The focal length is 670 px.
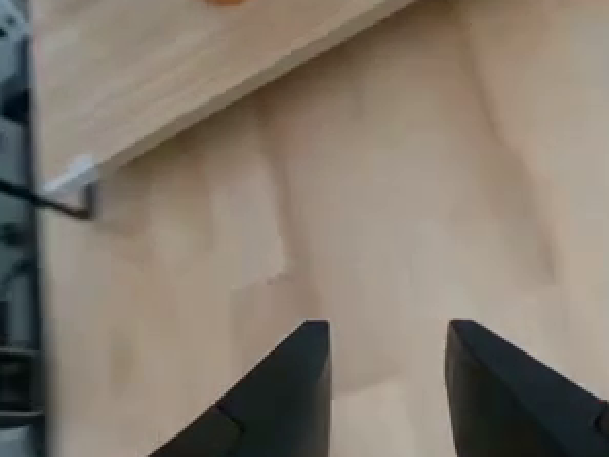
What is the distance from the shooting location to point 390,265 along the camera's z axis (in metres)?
0.353

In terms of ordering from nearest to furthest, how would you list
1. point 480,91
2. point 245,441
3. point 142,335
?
point 245,441
point 480,91
point 142,335

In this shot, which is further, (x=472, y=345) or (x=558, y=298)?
(x=558, y=298)

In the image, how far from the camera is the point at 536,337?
12.02 inches

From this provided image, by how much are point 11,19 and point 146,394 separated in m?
0.371

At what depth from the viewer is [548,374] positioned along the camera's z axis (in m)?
0.083

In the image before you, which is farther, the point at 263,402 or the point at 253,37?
the point at 253,37

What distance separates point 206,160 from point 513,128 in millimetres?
200

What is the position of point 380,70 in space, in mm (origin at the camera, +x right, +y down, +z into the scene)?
(45, -94, 393)

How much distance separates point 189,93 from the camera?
0.404m

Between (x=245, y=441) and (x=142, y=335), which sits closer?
(x=245, y=441)

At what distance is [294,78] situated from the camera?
16.68 inches

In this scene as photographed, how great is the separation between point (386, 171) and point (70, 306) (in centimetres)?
24.4

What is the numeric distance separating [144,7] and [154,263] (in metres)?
0.172

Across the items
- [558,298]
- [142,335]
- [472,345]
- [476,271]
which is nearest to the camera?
[472,345]

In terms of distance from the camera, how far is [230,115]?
44.2 centimetres

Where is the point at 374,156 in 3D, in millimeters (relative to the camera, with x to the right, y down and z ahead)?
(40, -41, 378)

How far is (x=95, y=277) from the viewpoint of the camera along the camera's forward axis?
0.462 metres

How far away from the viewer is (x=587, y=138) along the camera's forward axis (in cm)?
32.0

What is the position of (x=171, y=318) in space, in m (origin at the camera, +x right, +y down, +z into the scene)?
(-0.083, 0.056, 0.418)

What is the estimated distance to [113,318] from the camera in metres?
0.442

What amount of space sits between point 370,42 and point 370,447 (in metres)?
0.235

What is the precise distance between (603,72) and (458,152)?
8.2 cm
